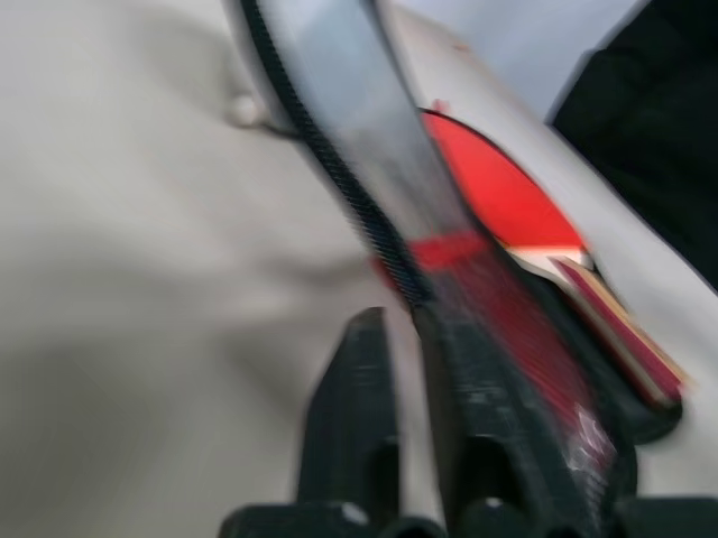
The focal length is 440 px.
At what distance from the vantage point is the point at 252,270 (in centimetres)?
15.1

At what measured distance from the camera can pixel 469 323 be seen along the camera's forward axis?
84mm

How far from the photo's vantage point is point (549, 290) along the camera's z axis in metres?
0.226

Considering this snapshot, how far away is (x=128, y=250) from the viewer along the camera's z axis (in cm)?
13.0

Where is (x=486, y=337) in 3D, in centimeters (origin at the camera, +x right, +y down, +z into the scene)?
(2.3, 1.2, 8.0)

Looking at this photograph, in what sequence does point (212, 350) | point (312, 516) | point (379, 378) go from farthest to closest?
point (212, 350) → point (379, 378) → point (312, 516)

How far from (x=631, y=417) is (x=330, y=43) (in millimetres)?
200

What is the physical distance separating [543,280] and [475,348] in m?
0.165

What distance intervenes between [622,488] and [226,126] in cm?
21.1

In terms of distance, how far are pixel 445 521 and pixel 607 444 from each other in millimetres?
121

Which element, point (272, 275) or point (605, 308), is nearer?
point (272, 275)

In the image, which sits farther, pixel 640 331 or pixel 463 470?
pixel 640 331

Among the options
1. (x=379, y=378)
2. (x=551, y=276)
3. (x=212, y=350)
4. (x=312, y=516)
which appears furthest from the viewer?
(x=551, y=276)

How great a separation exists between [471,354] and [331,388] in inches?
0.95

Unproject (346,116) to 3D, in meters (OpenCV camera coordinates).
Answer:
(-0.004, -0.050, 0.141)

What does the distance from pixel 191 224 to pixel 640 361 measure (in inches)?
8.25

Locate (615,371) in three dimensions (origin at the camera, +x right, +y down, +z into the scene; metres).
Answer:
(0.121, 0.048, 0.209)

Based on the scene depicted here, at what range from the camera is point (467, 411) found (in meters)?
0.064

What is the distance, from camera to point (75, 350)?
10.7 cm

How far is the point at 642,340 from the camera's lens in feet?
0.722

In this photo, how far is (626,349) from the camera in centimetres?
21.3

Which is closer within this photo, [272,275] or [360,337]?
[360,337]

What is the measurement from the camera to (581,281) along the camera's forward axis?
0.775 ft
